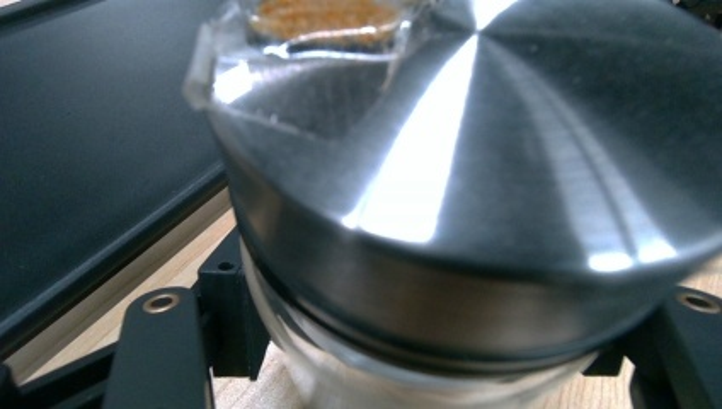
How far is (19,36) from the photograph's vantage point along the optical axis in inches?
8.32

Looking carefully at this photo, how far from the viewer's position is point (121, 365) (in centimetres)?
5.9

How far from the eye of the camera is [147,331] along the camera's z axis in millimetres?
65
